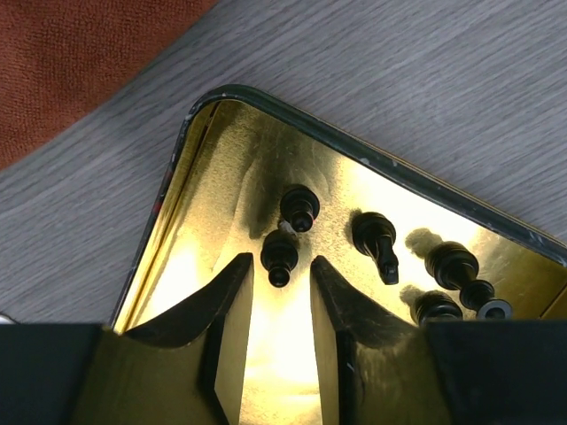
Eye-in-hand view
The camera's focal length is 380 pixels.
Input: Between pixel [308, 354] and pixel [305, 228], which is further from where the shot was taken? Tell me briefly.
Output: Pixel [308, 354] is further.
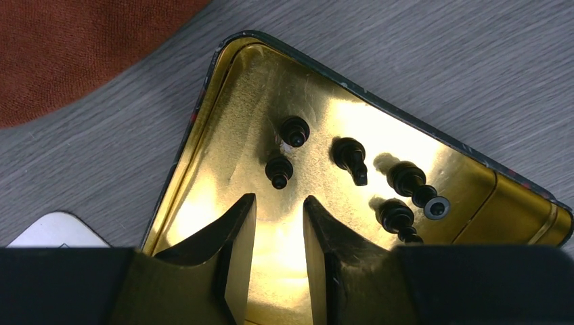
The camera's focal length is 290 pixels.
Input: Between pixel [55, 93] and pixel [85, 206], which is further from where the shot was taken? Tell me briefly.
Output: Pixel [85, 206] is further.
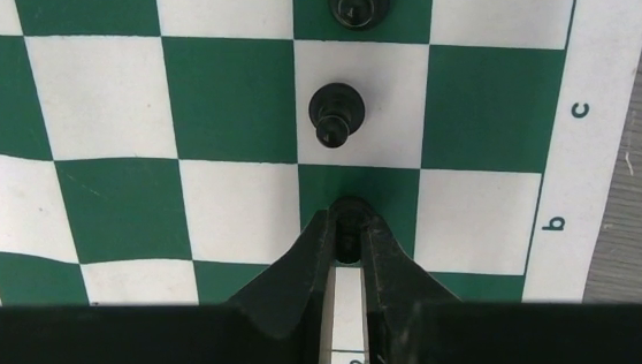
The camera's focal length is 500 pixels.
Input: Between pixel [621, 27] and pixel [228, 236], which is further from where the shot was taken? Tell me briefly.
Output: Pixel [228, 236] is further.
